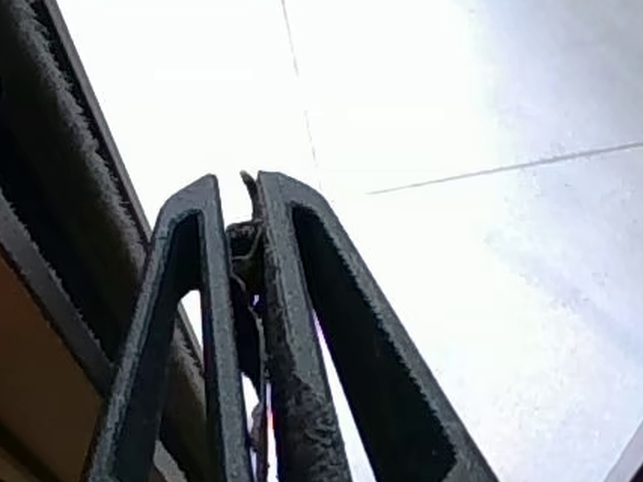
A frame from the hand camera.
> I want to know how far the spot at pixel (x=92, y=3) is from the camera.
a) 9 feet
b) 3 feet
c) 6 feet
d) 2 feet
c)
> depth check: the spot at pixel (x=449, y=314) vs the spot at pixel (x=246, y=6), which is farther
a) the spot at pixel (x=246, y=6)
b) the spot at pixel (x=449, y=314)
a)
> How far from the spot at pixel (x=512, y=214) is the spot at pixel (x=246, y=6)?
2 feet
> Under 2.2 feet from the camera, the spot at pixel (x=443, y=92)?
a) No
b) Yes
a)
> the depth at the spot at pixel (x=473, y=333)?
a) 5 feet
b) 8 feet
a)
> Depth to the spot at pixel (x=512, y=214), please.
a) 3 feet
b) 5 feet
b)
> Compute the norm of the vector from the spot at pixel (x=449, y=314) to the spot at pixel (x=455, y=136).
1 foot
